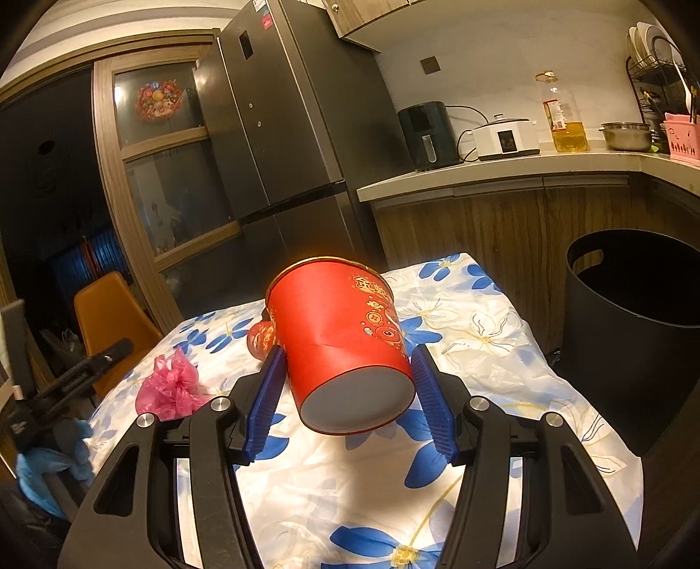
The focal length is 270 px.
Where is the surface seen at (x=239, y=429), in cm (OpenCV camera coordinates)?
(-3.2, 4.1, 6.6)

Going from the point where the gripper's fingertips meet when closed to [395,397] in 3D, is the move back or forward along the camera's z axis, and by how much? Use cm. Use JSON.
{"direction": "back", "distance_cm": 2.2}

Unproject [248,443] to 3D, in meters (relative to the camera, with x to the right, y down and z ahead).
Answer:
(-0.028, 0.044, 0.062)

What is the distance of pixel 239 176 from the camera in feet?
3.72

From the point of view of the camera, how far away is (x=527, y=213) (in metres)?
0.65

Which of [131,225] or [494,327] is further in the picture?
[131,225]

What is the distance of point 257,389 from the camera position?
0.270 ft

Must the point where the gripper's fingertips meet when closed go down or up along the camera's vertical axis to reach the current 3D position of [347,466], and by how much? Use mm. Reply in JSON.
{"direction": "down", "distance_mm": 105}

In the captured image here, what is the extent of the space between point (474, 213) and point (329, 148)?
1.729 ft

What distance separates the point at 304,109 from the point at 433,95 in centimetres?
73.8

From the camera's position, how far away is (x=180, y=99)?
3.413ft

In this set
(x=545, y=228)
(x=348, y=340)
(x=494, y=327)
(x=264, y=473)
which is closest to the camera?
(x=348, y=340)

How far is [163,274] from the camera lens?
3.532 feet

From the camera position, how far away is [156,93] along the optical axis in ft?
2.96

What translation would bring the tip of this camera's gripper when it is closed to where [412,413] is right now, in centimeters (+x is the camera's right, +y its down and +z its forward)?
(5.4, 7.2, 8.0)

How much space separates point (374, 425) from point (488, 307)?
274mm

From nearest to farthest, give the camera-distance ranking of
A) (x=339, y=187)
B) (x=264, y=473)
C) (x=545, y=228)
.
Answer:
(x=264, y=473)
(x=545, y=228)
(x=339, y=187)

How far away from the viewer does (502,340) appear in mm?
257

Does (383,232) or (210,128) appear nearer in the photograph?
(383,232)

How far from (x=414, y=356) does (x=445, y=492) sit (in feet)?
0.39

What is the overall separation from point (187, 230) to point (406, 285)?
121.4 cm

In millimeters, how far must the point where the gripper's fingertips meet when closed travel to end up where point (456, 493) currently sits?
125

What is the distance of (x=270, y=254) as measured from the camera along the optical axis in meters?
1.27

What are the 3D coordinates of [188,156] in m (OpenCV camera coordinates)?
(-0.867, -0.701, 1.158)

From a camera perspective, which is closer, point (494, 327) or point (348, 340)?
point (348, 340)

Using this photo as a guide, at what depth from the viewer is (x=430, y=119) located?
959 millimetres

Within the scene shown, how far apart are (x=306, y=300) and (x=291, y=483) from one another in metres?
0.16
